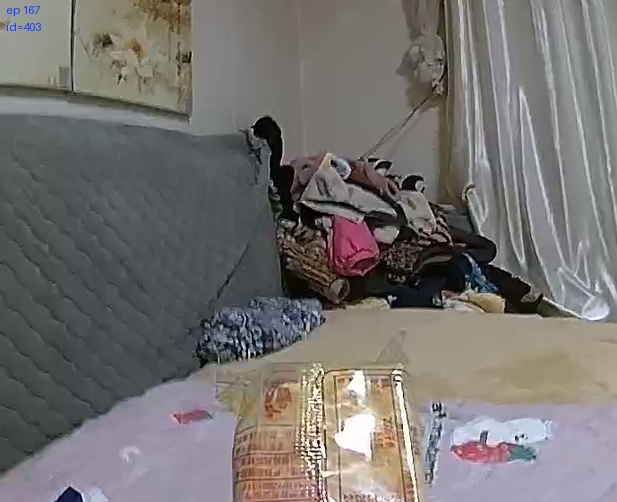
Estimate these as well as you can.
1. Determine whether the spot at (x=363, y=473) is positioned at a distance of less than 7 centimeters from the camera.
Nope.
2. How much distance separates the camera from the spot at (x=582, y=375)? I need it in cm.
97.4
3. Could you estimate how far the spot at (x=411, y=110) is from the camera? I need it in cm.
267.3
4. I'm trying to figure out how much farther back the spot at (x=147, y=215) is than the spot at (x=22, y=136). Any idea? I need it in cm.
27.6
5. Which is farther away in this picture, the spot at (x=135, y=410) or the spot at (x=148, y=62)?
spot at (x=148, y=62)
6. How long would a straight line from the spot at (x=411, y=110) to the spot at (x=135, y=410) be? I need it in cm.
219.9
